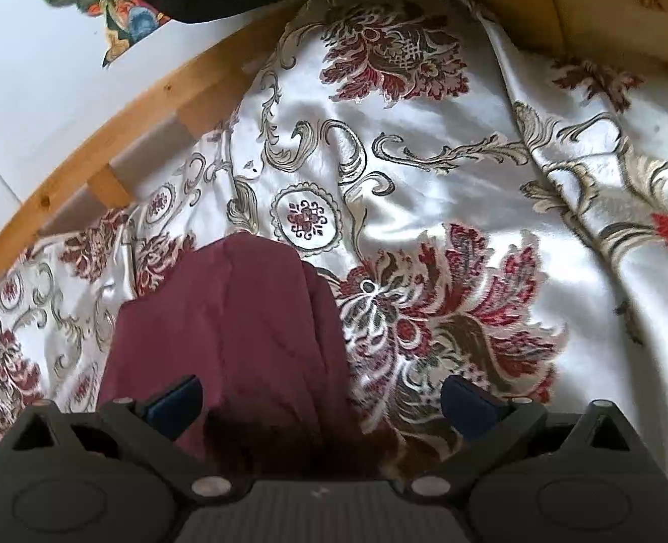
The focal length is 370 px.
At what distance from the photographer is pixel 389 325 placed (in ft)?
0.75

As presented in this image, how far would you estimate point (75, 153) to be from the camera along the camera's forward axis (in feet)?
1.52

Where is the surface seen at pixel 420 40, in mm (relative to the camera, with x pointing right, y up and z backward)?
(85, 225, -307)

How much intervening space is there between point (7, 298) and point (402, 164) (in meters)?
0.62

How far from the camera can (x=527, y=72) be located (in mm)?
238

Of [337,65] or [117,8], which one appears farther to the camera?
[117,8]

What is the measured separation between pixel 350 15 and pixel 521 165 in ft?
0.86

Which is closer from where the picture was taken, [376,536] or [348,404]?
[376,536]

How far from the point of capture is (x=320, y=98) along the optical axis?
0.33 meters

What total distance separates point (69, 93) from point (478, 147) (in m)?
0.62

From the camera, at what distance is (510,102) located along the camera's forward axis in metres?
0.26

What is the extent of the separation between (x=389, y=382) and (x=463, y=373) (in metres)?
0.04

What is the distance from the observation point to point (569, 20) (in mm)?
230

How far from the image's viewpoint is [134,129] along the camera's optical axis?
480mm

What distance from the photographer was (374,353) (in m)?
0.22

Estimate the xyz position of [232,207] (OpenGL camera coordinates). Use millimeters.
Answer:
(-98, 62, -352)

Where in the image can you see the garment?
[238,342]

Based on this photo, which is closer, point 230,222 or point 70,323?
point 230,222
